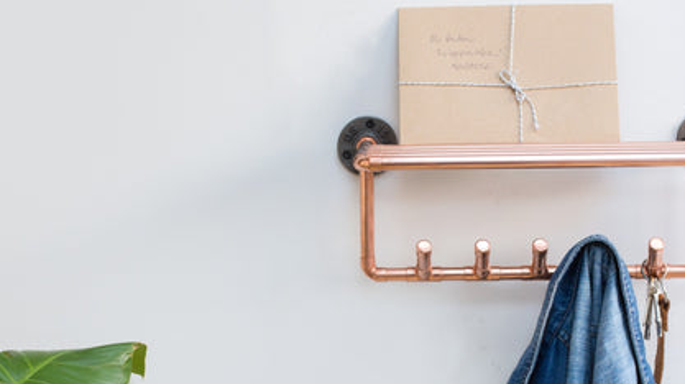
> Tell me how long the twine bow is, end to end. (in m)
Roughly 0.07 m.
> From the image, estimate how long the brown paper envelope really is. (in m)
Roughly 0.24 m.
> How long is the white twine string at (513, 82), as best you can tell? (in m)
Roughly 0.24 m.
> Using depth, how far is the twine bow at (519, 97) from the set of keys at (657, 320)? (in m)
Roughly 0.30 m.
> In this picture, how far from the camera is the set of keys? (in m)
Roughly 1.56 m.
